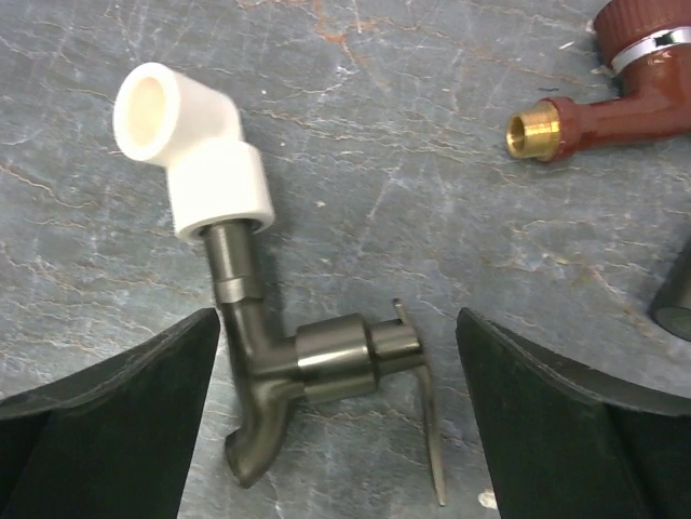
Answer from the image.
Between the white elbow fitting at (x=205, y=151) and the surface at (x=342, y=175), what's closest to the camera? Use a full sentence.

In this photo, of the white elbow fitting at (x=205, y=151) and the surface at (x=342, y=175), the one closer to the camera is the white elbow fitting at (x=205, y=151).

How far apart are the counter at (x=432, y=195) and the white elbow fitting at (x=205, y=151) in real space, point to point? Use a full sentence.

Taking depth into account, the counter at (x=432, y=195) and the white elbow fitting at (x=205, y=151) are 9.7 cm apart.

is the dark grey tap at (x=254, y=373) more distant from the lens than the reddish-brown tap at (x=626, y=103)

no

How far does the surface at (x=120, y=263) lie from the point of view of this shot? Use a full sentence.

The distance from the camera to the surface at (x=120, y=263) is 17.9 cm.

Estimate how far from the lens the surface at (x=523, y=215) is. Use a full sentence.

From the viewpoint of this photo, the surface at (x=523, y=215) is 18.6 cm away.

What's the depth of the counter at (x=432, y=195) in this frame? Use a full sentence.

In this image, the depth of the counter at (x=432, y=195) is roughly 18.8 cm.

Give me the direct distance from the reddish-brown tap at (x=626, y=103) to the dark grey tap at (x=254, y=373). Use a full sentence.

Taking depth into account, the reddish-brown tap at (x=626, y=103) and the dark grey tap at (x=254, y=373) are 18.6 cm apart.

